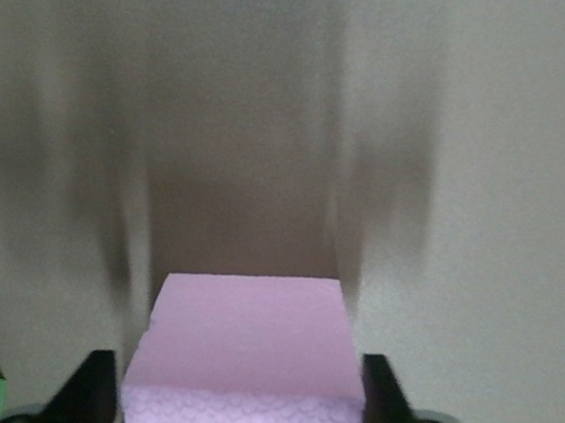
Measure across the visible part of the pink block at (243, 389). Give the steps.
Actual size: about 5.7 cm
Opposite edges: (123, 389), (361, 389)
Size in the image = 361 - 123 = 238 px
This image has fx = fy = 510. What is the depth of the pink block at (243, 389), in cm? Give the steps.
Distance = focal length * actual size / size in the image = 510 * 5.7 / 238 = 12.2 cm
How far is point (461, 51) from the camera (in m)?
0.154
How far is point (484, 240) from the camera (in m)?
0.171
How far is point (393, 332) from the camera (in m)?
0.182
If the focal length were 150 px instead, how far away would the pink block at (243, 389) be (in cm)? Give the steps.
Distance = focal length * actual size / size in the image = 150 * 5.7 / 238 = 3.6 cm
